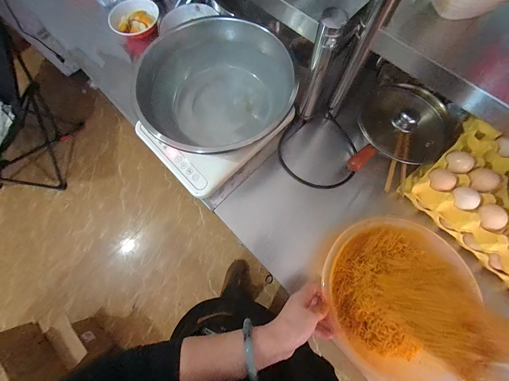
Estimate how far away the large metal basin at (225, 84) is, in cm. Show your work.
Opposite edges: (133, 85), (297, 85)
Actual size ≈ 36.4 cm
Size in pixels = 297 - 133 = 164 px
Focal length ≈ 240 px
Depth = focal length · actual size / size in pixels = 240 · 36.4 / 164 = 53.3 cm
